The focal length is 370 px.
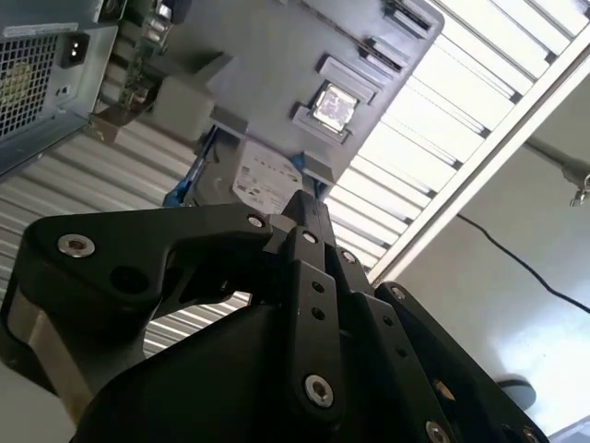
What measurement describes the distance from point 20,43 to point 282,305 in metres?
0.24

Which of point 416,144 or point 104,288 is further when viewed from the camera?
point 416,144

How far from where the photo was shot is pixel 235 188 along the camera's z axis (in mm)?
261

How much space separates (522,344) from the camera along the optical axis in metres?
1.66

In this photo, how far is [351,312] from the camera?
0.319 ft

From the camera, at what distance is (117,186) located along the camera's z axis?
15.04 inches

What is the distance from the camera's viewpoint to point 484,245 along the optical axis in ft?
4.28

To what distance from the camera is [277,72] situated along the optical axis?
31.6 cm

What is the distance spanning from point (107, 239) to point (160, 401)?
0.04 metres

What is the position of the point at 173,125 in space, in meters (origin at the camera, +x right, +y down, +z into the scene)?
(-0.068, -0.054, 0.204)

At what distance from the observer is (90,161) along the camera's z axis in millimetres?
366

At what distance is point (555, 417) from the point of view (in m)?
2.04

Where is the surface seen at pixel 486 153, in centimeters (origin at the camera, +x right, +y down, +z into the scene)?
(19.5, -6.8, 36.8)

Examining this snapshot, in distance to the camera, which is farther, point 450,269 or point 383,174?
point 450,269

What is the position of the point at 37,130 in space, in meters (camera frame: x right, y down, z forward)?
(-0.198, -0.070, 0.278)

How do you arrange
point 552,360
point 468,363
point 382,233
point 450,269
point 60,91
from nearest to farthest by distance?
point 468,363, point 60,91, point 382,233, point 450,269, point 552,360

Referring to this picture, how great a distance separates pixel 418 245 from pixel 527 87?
0.19 m

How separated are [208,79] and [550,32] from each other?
11.62 inches

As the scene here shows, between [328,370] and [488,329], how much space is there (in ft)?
5.85

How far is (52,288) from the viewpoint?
0.07m

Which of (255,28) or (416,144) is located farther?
(416,144)

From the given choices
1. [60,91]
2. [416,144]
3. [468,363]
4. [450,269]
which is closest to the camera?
[468,363]

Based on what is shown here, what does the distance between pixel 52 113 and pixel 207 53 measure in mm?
136
